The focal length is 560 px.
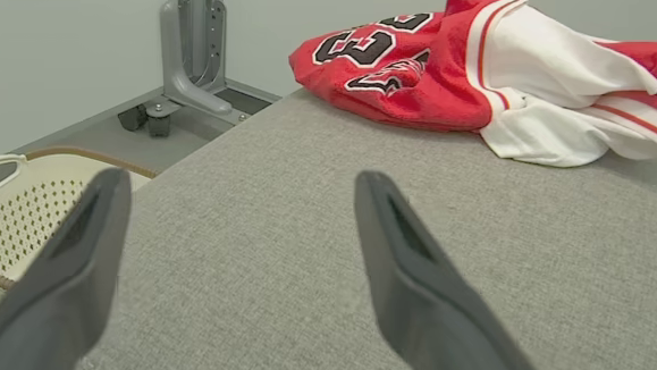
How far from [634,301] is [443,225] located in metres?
0.094

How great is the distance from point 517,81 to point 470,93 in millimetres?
33

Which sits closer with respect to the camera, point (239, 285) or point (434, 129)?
point (239, 285)

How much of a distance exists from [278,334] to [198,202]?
108 millimetres

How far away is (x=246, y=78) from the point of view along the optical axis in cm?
111.5

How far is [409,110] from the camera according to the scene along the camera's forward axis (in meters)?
0.405

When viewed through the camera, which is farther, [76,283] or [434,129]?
[434,129]

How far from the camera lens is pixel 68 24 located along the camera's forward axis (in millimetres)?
794

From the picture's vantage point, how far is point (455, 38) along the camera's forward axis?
415 mm

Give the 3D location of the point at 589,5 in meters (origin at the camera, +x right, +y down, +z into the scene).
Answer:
(0.342, -0.240, 0.792)

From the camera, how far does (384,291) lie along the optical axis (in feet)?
0.295

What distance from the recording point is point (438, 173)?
0.373 m

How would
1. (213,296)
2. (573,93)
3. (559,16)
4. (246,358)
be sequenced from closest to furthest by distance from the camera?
(246,358), (213,296), (573,93), (559,16)

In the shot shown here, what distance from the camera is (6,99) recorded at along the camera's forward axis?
746mm

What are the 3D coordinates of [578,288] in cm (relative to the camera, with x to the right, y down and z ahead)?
(12.0, 5.0, 29.7)

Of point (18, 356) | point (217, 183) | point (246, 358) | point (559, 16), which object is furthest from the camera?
point (559, 16)

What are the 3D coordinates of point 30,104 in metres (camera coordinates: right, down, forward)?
(-0.456, -0.123, 0.785)

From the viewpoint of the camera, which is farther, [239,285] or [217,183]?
[217,183]

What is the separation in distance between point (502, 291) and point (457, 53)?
7.60 inches

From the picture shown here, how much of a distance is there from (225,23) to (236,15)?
33 millimetres

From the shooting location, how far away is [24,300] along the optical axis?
0.068 meters

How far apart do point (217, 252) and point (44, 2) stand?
64.9 cm

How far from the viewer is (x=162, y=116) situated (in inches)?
40.31
